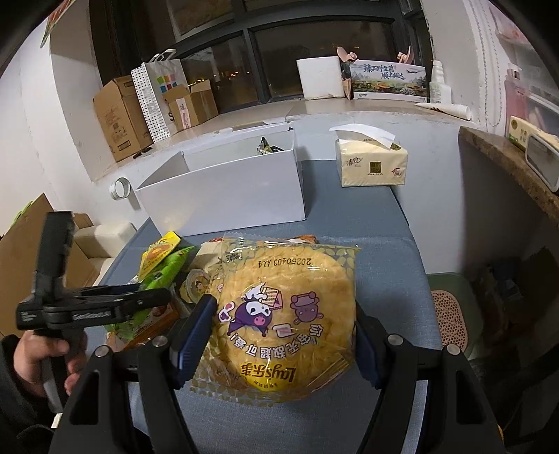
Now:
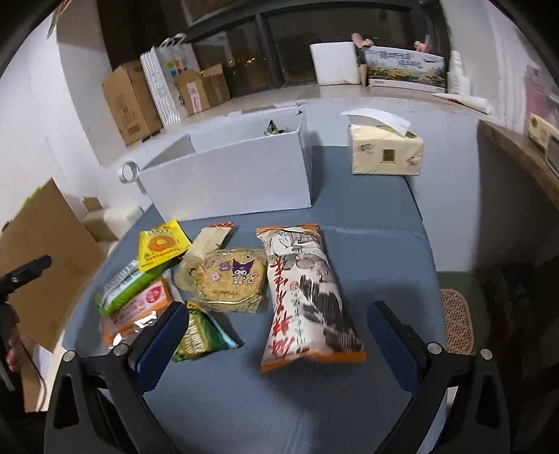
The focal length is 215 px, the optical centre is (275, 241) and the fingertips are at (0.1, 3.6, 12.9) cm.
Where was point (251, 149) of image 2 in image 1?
[246, 167]
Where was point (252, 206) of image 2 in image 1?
[249, 221]
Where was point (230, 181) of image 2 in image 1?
[227, 197]
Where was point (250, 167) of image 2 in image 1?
[247, 184]
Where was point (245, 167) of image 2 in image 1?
[242, 183]
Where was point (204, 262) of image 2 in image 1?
[208, 275]
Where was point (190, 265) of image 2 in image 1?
[196, 278]
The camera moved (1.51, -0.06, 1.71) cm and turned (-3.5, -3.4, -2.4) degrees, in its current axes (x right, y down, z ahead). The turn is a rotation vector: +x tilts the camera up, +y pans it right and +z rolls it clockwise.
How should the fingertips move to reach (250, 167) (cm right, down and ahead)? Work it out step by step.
Match in image 1: (247, 184)
Lens distortion: small
Without the rotation = (247, 184) rotated by (3.5, 3.4, 2.4) degrees = (262, 169)
Parallax in x = 262 − 250 = 12 px
Pixels from centre = 262 − 275 = -13 px
Depth = (focal length × move right − pixels from centre × move ahead) / parallax = (215 × 1.51 − (-13) × 1.71) / 12 = (324.65 − (-22.23)) / 12 = 346.88 / 12 = 28.9 cm
Right of the camera ≈ -3.5 cm
Down from the camera ≈ -10.4 cm
From the fingertips = (right, down, depth) − fingertips = (-3.5, -10.4, 28.9) − (0.1, 3.6, 12.9) = (-3.6, -14.0, 16.0) cm
Is that point where the fingertips would close? no
